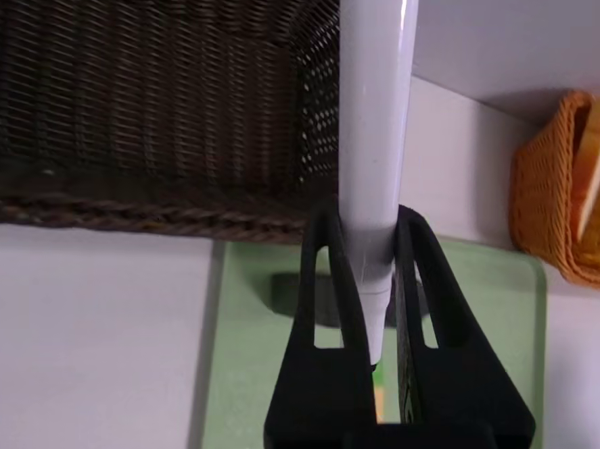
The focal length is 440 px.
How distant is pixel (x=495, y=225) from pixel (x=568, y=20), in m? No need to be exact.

Somewhere around 0.23 m.

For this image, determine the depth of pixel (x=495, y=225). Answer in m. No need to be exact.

Around 0.49 m.

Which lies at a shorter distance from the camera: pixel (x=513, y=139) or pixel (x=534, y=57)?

That's pixel (x=534, y=57).

